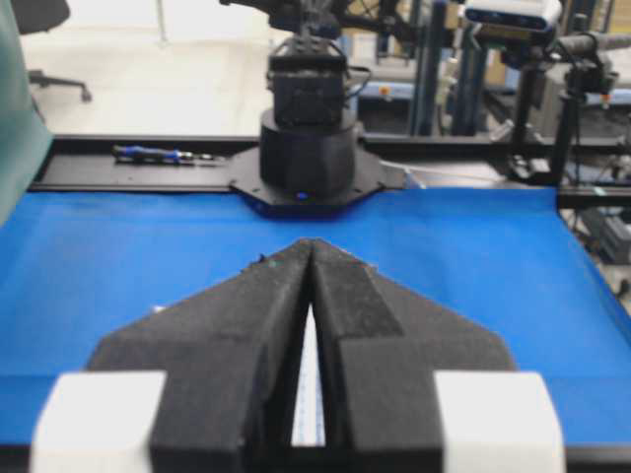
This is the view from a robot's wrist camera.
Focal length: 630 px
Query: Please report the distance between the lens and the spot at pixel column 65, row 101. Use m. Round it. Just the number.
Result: 3.31
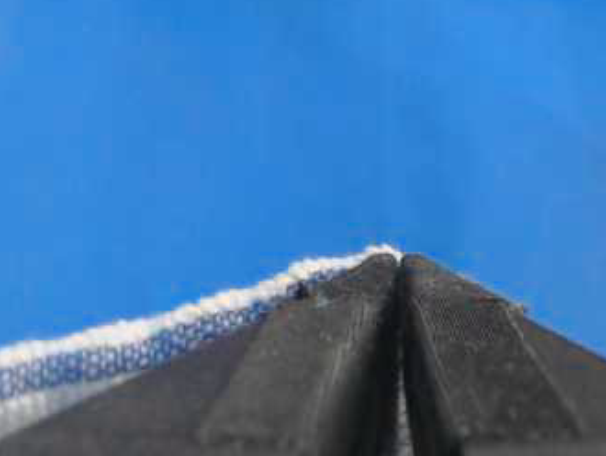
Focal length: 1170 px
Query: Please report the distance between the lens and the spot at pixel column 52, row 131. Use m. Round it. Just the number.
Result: 0.38
